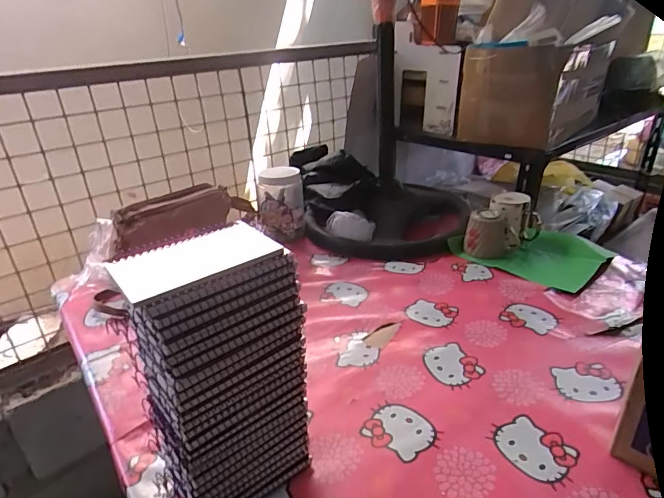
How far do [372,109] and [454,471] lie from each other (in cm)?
98.6

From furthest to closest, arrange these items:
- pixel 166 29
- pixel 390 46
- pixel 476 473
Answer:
pixel 166 29, pixel 390 46, pixel 476 473

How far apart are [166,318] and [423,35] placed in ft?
3.298

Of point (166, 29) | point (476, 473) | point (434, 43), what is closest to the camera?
point (476, 473)

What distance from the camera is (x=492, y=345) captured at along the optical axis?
652 mm

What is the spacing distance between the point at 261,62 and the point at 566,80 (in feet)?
2.227

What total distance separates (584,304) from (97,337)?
808 mm

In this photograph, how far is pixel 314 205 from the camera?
1.075m

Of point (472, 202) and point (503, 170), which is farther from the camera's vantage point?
point (503, 170)

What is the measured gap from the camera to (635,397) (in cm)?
43.9

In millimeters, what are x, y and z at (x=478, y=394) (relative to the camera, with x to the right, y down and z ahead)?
(190, 189, 571)

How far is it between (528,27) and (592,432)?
2.758 ft

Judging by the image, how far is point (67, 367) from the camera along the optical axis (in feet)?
3.155

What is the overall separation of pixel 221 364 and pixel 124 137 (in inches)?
28.12

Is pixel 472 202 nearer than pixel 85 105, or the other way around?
pixel 85 105

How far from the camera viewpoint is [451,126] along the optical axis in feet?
3.766

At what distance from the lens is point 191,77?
951mm

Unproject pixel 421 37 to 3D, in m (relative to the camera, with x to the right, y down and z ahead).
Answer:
(0.220, -0.523, 1.091)

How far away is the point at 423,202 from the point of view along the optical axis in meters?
1.074

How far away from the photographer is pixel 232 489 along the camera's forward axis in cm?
43.1

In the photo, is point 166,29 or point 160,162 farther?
point 166,29

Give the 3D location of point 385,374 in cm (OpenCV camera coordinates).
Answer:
(7.5, 17.5, 61.8)

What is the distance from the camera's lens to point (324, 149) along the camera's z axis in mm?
1142
